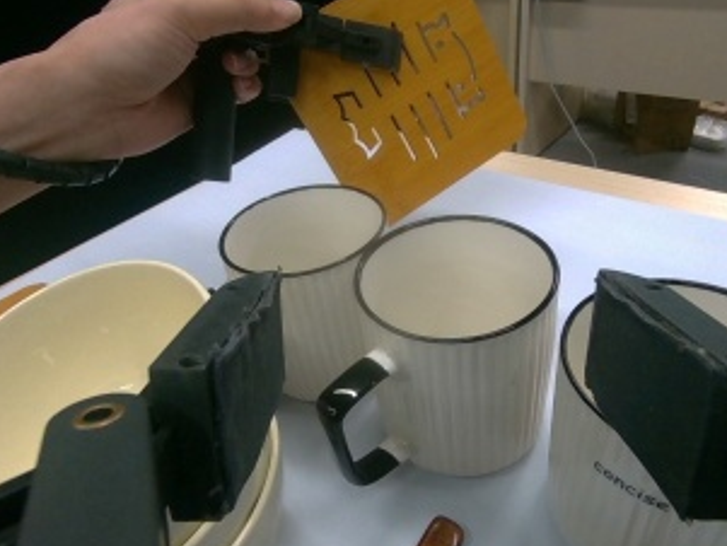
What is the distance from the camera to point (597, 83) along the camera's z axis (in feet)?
5.185

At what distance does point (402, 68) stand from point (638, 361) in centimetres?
30.3

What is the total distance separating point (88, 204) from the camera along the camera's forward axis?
3.887ft

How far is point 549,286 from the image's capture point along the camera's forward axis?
0.707 ft

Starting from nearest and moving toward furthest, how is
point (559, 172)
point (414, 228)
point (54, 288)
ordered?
1. point (54, 288)
2. point (414, 228)
3. point (559, 172)

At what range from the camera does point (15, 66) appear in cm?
24.4

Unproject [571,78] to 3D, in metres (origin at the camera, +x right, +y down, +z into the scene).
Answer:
(0.660, -0.618, 1.627)

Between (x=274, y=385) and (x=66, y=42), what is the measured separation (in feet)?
0.785

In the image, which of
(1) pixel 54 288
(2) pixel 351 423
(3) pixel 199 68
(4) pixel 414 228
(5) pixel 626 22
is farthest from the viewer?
(5) pixel 626 22

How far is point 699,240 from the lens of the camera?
0.370m

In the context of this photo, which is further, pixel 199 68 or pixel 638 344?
pixel 199 68

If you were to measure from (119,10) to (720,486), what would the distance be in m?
0.294

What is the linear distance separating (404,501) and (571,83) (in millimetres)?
1688

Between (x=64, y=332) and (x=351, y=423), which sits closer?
(x=64, y=332)

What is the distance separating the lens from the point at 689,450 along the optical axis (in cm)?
6.9

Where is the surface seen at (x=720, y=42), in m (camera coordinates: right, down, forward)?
(0.932, -0.602, 1.311)

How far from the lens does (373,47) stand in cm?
32.4

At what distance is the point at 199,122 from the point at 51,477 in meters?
0.291

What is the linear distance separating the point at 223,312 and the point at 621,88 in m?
1.758

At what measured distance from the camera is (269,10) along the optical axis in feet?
0.911

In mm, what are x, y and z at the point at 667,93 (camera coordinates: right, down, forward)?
(879, -520, 1463)

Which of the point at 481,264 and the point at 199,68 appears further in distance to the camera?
the point at 199,68

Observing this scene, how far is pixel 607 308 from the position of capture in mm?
90
